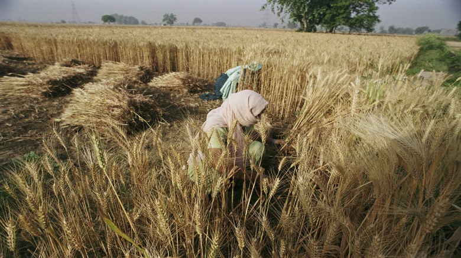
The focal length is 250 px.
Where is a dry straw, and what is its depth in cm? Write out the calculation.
Position in the image: (109, 108)
Endpoints: (66, 108), (159, 109)
Size in pixels = √((159 - 66)² + (109 - 108)²) = 93 px
Actual size ≈ 121.8 cm
Depth = focal length · actual size / size in pixels = 250 · 121.8 / 93 = 327.4 cm
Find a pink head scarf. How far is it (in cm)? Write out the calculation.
Position in the image: (239, 113)
Endpoints: (235, 164), (247, 90)
Size in pixels = √((247 - 235)² + (164 - 90)²) = 75 px
Actual size ≈ 66.0 cm
Depth = focal length · actual size / size in pixels = 250 · 66.0 / 75 = 220.0 cm
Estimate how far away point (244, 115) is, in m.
2.159
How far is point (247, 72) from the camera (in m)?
3.422
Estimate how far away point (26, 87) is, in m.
4.067
